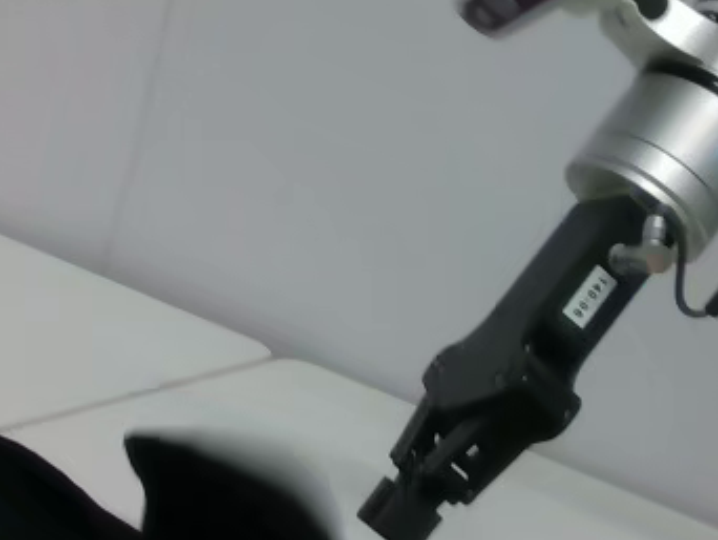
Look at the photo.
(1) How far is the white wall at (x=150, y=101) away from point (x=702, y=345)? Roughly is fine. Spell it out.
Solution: Forty-two centimetres
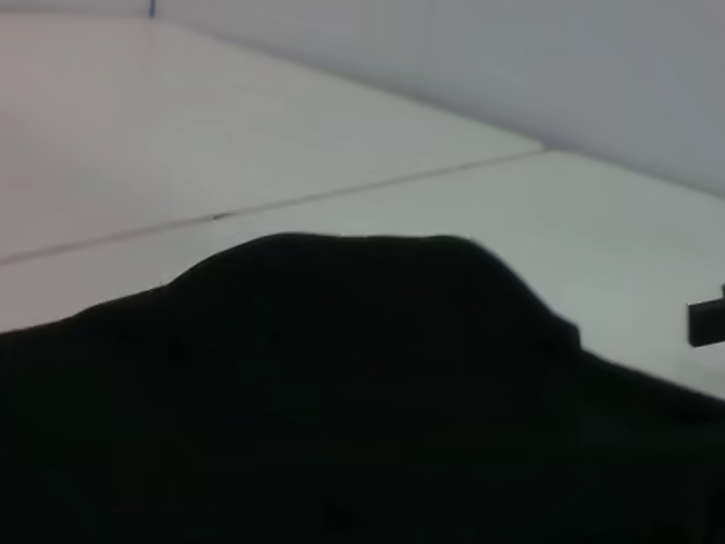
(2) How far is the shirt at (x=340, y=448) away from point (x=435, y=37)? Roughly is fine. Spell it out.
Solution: Sixty-seven centimetres
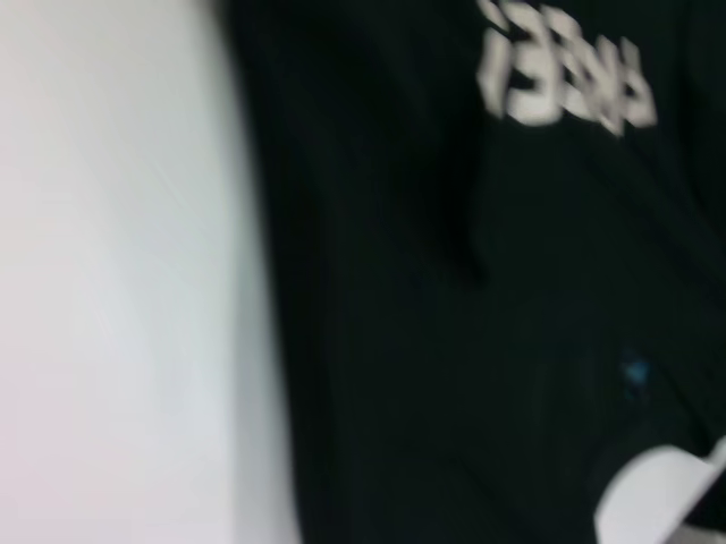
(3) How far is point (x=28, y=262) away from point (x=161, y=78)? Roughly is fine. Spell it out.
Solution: Seven centimetres
